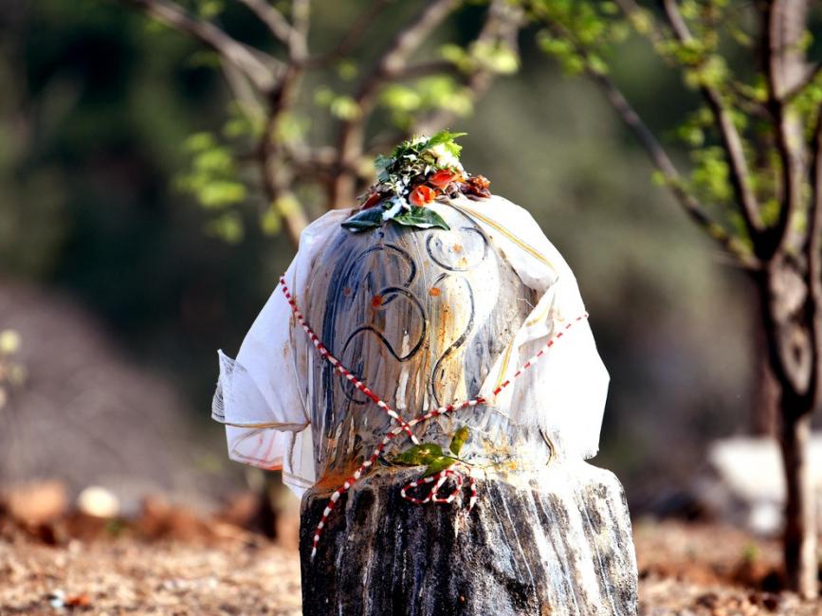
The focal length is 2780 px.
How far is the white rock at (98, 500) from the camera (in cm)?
2090.6
